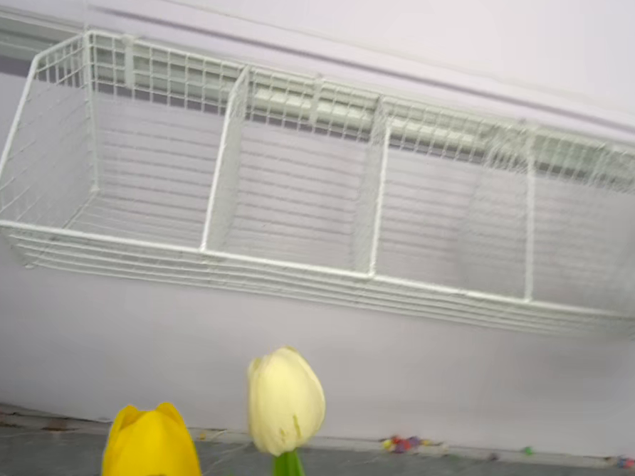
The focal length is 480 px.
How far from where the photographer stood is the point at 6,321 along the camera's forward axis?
55.4cm

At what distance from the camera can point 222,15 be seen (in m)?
0.42

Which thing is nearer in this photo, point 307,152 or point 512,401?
point 307,152

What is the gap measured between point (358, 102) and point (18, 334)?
1.402ft

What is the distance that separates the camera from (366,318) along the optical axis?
55.0 centimetres

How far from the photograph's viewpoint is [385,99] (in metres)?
0.43

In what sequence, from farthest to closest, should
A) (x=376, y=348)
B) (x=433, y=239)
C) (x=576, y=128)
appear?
(x=376, y=348), (x=433, y=239), (x=576, y=128)

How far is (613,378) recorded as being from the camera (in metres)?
0.58

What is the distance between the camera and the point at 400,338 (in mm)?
559

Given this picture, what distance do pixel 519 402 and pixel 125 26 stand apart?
0.58 metres

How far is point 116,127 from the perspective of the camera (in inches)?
18.38

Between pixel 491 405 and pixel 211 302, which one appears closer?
pixel 211 302

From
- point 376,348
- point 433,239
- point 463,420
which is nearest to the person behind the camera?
point 433,239

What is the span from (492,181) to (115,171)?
37.1cm

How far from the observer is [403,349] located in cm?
56.5

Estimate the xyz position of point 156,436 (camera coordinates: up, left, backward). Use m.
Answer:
(-0.069, 0.058, -0.189)

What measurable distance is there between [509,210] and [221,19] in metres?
0.33

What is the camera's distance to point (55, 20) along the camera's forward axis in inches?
16.51

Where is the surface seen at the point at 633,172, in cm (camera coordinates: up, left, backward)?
(6.0, -31.0, -42.8)

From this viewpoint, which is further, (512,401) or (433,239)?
(512,401)

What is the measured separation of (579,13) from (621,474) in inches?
21.60

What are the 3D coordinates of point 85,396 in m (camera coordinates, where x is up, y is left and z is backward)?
(-0.169, 0.257, -0.590)
